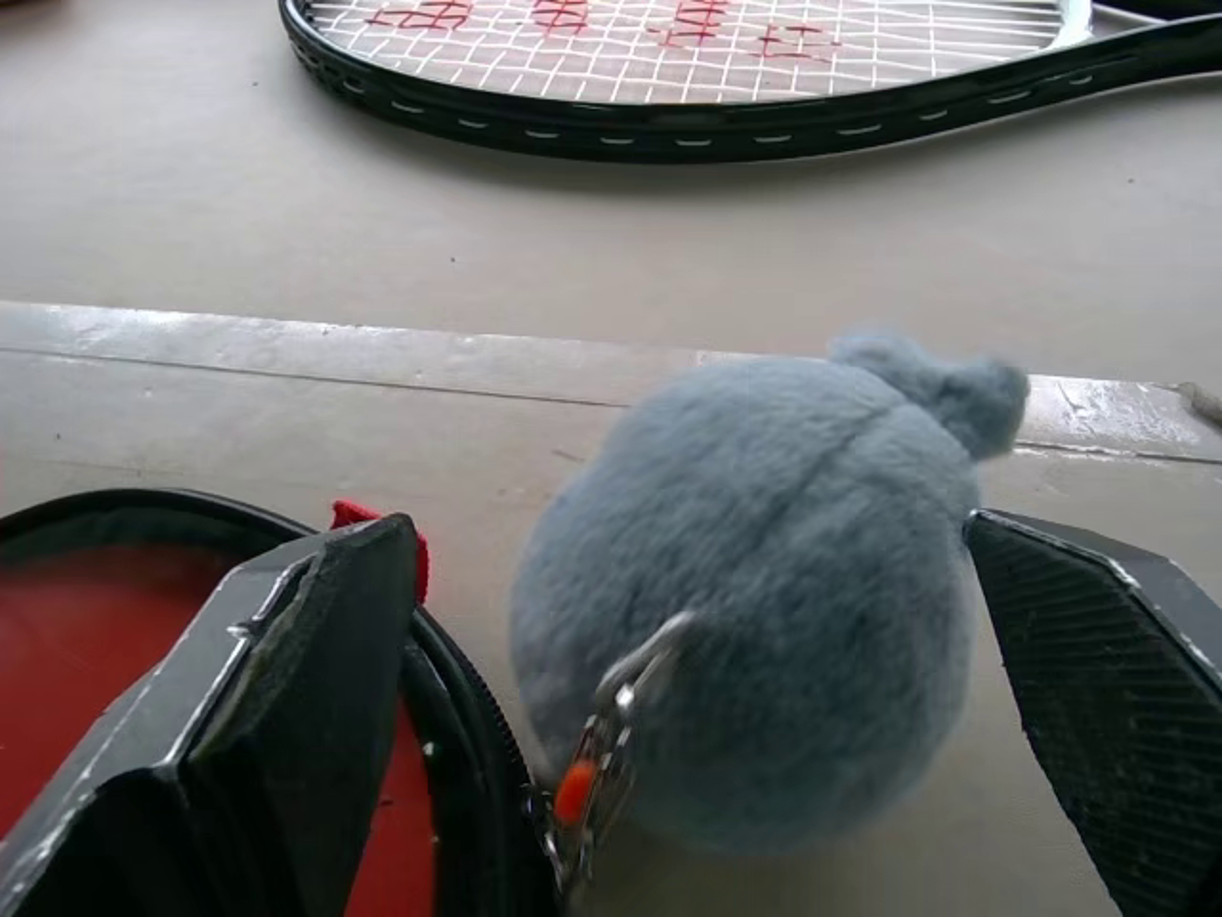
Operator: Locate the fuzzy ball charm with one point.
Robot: (766, 593)
